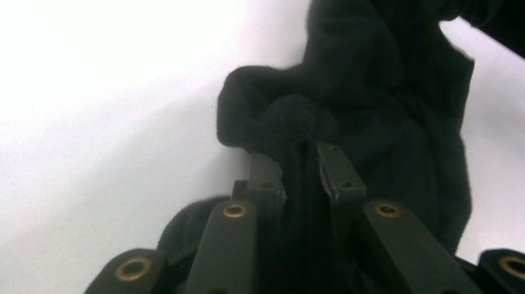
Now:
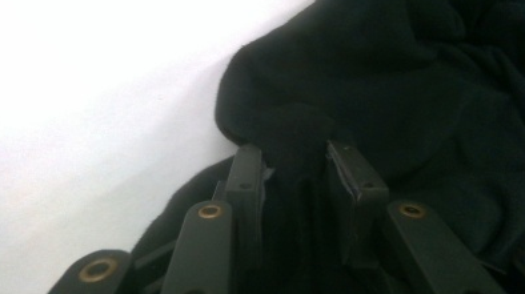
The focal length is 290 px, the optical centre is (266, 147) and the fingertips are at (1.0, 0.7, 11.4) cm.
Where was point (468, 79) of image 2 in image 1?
[397, 119]
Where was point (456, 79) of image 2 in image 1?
[386, 120]
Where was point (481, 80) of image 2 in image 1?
[406, 121]
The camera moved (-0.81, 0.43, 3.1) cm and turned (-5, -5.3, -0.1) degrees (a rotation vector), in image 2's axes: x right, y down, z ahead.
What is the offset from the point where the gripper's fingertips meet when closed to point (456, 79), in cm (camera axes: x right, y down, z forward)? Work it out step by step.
In image 1: (386, 120)
Lens distortion: small
With the camera's turn undone = (386, 120) rotated by (5, 5.3, 0.1) degrees = (421, 93)
Shift in x = 421 − 456 = -35 px
Pixels from centre = 421 − 266 = 155 px
Depth = (focal length × move right − pixels from centre × move ahead) / shift = (290 × (-0.81) − 155 × 3.1) / (-35) = (-234.9 − 480.5) / (-35) = -715.4 / (-35) = 20.4 cm
Right of the camera ≈ 13.5 cm
Down from the camera ≈ -4.9 cm
Offset = (right, down, depth) − fingertips = (13.5, -4.9, 20.4) − (1.0, 0.7, 11.4) = (12.5, -5.6, 9.0) cm
Is that point where the fingertips would close? no
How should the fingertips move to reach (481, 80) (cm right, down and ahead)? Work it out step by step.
In image 1: (406, 121)
Lens distortion: small
With the camera's turn undone = (406, 121) rotated by (5, 5.3, 0.1) degrees = (443, 93)
Shift in x = 443 − 481 = -38 px
Pixels from centre = 443 − 266 = 177 px
Depth = (focal length × move right − pixels from centre × move ahead) / shift = (290 × (-0.81) − 177 × 3.1) / (-38) = (-234.9 − 548.7) / (-38) = -783.6 / (-38) = 20.6 cm
Right of the camera ≈ 15.4 cm
Down from the camera ≈ -4.9 cm
Offset = (right, down, depth) − fingertips = (15.4, -4.9, 20.6) − (1.0, 0.7, 11.4) = (14.4, -5.6, 9.2) cm
Is that point where the fingertips would close? no
